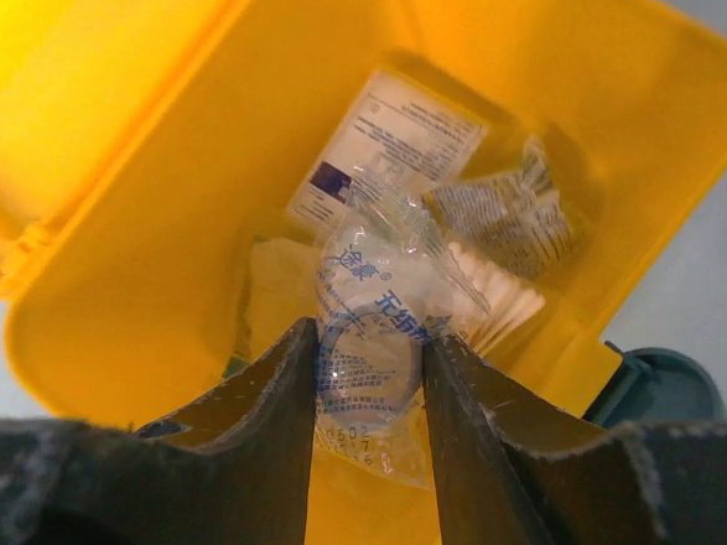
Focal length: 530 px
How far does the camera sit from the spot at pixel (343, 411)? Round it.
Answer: 14 cm
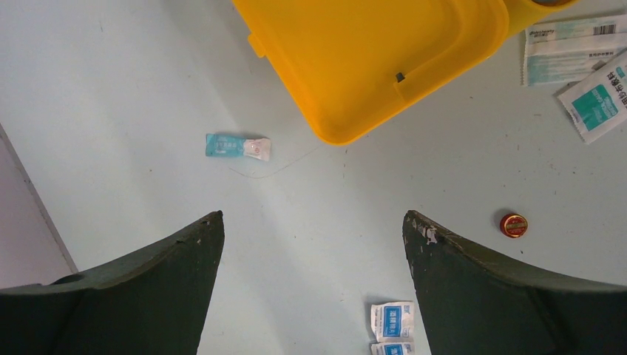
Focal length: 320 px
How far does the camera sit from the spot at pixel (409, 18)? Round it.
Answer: 25 cm
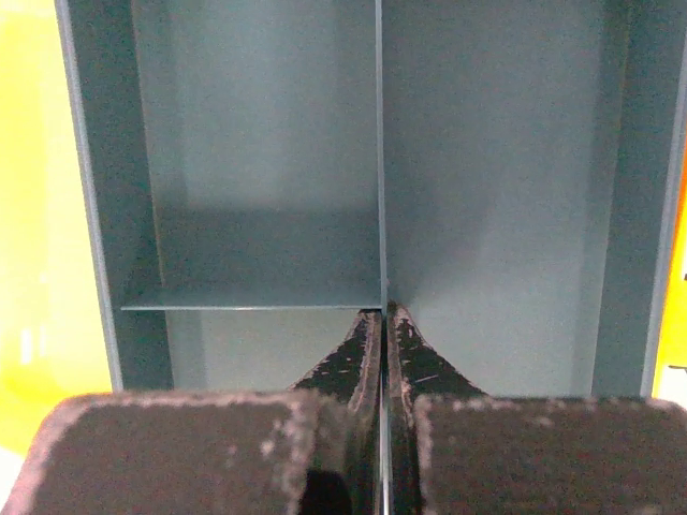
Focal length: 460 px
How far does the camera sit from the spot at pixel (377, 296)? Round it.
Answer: 14 cm
